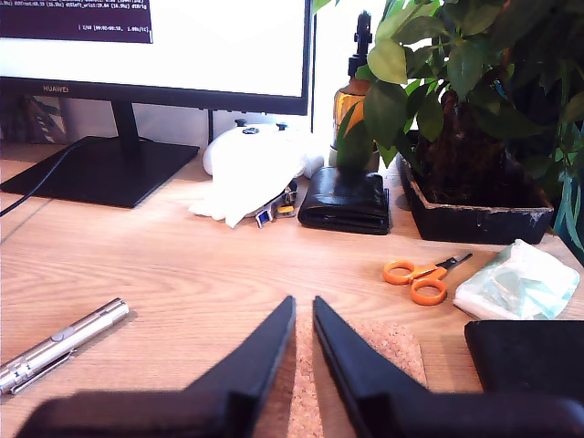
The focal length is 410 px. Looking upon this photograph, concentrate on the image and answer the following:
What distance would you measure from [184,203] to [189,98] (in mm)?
122

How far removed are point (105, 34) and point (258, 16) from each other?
16.0 cm

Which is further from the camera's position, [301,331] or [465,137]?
[465,137]

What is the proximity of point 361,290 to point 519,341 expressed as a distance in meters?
0.12

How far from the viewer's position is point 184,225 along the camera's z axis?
438 millimetres

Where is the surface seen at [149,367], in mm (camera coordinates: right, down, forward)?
(-99, 100, 280)

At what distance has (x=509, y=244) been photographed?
0.41m

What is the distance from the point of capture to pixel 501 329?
27.5 cm

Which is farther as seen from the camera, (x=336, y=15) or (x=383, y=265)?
(x=336, y=15)

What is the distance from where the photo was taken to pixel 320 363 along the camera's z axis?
0.11 meters

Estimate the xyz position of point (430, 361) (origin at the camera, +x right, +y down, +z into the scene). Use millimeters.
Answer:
(90, 97, 283)

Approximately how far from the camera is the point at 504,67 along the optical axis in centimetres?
35.8

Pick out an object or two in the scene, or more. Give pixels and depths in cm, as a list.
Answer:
- pointer (63, 342): 28.1 cm

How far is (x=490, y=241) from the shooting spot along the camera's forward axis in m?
0.41

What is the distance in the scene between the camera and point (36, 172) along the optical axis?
0.52m

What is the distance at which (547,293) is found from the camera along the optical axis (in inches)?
12.64

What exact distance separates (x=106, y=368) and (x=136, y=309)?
0.185ft
